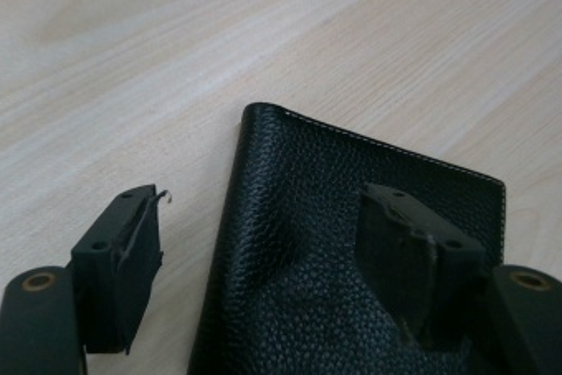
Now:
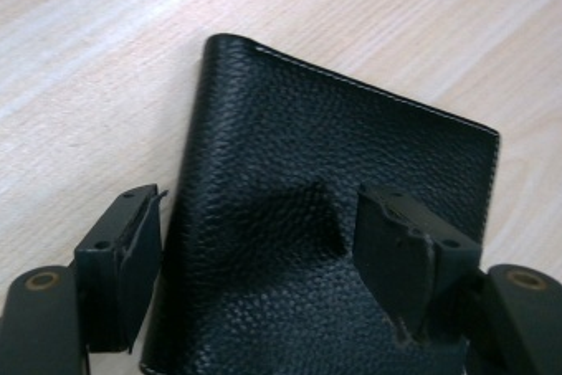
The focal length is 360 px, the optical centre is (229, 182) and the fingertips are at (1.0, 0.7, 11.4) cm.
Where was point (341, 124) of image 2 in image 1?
[357, 172]
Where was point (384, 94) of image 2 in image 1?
[393, 149]
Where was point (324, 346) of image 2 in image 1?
[355, 370]
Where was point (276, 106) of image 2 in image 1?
[302, 157]
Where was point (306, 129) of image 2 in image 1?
[328, 176]
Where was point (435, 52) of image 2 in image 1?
[437, 116]
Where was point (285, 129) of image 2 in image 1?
[310, 175]
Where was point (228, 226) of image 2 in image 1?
[264, 254]
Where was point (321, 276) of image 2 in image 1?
[348, 304]
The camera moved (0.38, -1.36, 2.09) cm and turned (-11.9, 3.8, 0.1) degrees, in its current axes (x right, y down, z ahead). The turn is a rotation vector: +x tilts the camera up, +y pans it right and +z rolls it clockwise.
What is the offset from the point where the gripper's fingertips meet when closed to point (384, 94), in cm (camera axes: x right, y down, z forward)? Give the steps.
Match in image 1: (393, 149)
Lens distortion: small
Corrected for the turn = (393, 149) rotated by (11.9, -3.8, -0.1) degrees = (371, 73)
Parallax in y = 73 - 94 = -21 px
Pixels from centre = 73 - 182 = -109 px
Depth = (focal length * move down - pixels from centre * move ahead) / parallax = (360 * (-1.36) - (-109) * 2.09) / (-21) = (-489.6 - (-227.81)) / (-21) = -261.79 / (-21) = 12.5 cm
Right of the camera = (x - centre x) * depth / focal length = (384 - 229) * 12.5 / 360 = 5.4 cm
Down from the camera = (y - centre y) * depth / focal length = (94 - 182) * 12.5 / 360 = -3.1 cm
Offset = (right, down, depth) - fingertips = (5.4, -3.1, 12.5) - (1.0, 0.7, 11.4) = (4.4, -3.8, 1.1) cm
Would closing now pinch that exact spot? no
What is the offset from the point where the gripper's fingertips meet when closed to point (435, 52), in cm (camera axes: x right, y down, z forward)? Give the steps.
Match in image 1: (437, 116)
Lens distortion: small
Corrected for the turn = (437, 116) rotated by (11.9, -3.8, -0.1) degrees = (418, 38)
Parallax in x = 418 - 435 = -17 px
Pixels from centre = 418 - 229 = 189 px
Depth = (focal length * move right - pixels from centre * move ahead) / parallax = (360 * 0.38 - 189 * 2.09) / (-17) = (136.8 - 395.01) / (-17) = -258.21 / (-17) = 15.2 cm
Right of the camera ~ 8.8 cm
Down from the camera ~ -5.6 cm
Offset = (right, down, depth) - fingertips = (8.8, -5.6, 15.2) - (1.0, 0.7, 11.4) = (7.8, -6.3, 3.8) cm
Would closing now pinch that exact spot? no
